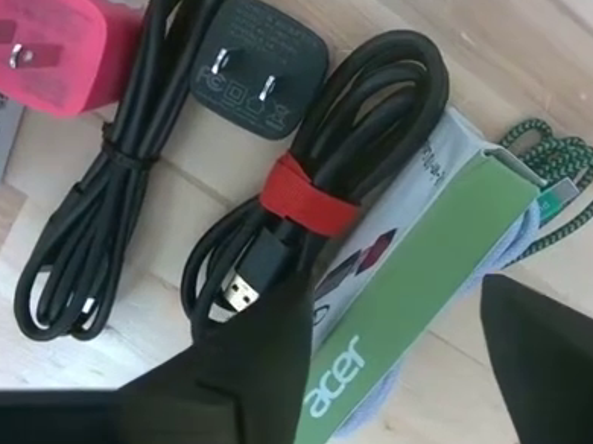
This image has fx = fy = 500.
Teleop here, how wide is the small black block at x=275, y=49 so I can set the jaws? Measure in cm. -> 3.3 centimetres
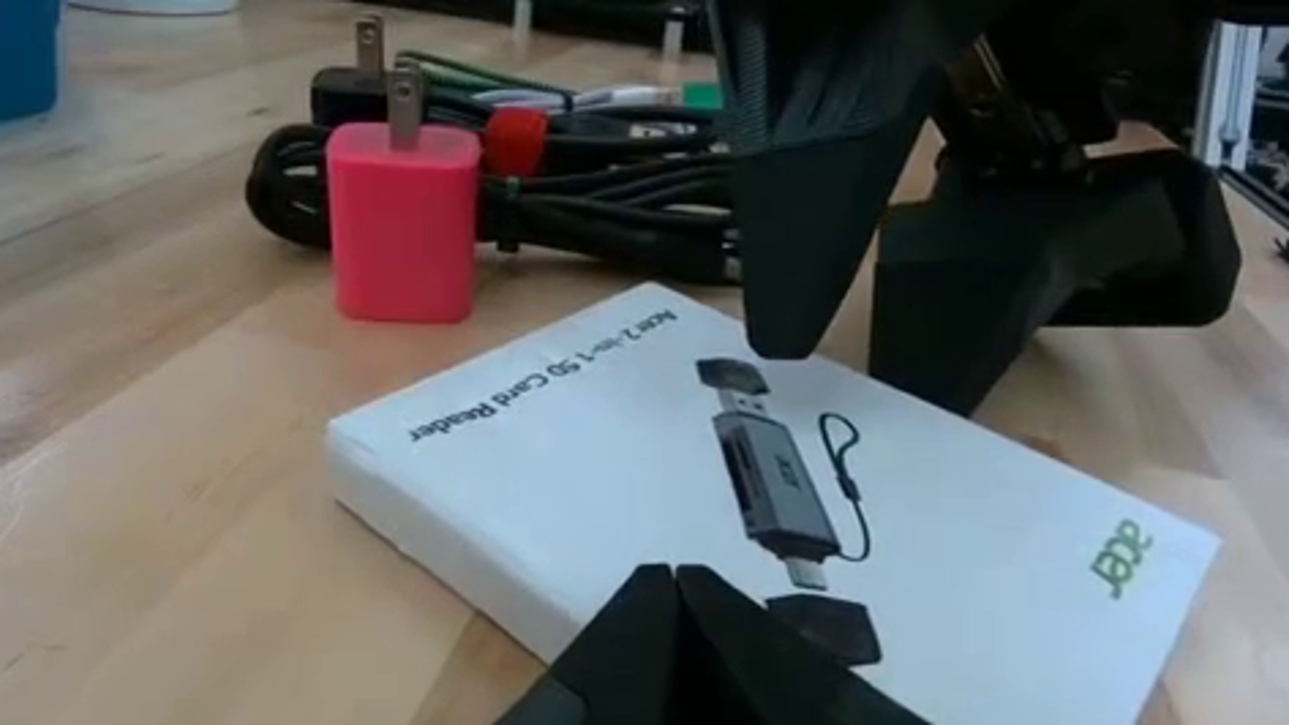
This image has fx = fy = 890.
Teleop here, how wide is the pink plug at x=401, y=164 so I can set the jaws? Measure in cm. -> 3.3 centimetres
